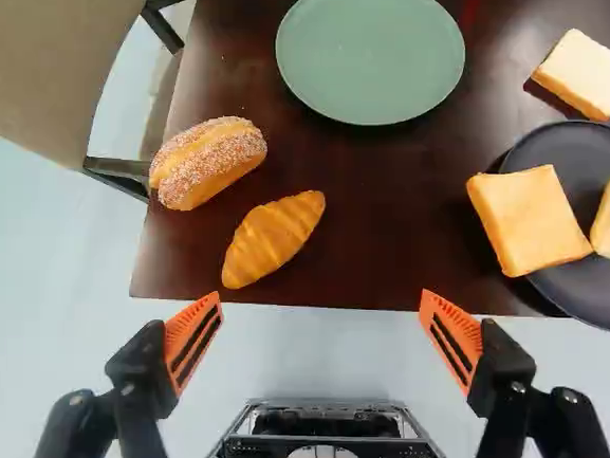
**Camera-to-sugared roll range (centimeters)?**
26.2 cm.

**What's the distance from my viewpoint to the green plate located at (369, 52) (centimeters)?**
34.4 cm.

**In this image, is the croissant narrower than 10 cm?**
Yes.

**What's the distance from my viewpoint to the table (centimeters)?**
30.1 cm.

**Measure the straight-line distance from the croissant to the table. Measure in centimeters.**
11.9 cm.

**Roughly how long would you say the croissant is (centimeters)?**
13.7 cm.

